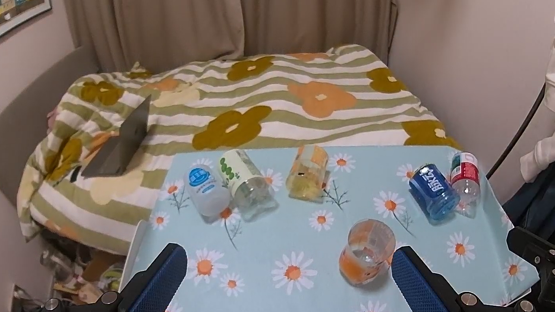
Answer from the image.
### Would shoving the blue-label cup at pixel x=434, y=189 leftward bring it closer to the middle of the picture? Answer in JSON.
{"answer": "yes"}

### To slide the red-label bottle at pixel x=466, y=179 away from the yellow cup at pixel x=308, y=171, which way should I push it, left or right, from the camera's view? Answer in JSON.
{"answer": "right"}

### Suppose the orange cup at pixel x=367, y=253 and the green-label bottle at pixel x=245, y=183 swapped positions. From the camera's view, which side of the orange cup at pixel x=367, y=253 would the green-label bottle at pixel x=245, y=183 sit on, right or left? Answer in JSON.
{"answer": "right"}

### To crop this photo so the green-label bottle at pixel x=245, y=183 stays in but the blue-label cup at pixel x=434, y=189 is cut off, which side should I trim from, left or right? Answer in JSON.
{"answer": "right"}

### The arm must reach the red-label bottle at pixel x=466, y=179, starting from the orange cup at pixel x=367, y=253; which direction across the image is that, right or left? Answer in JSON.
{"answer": "right"}

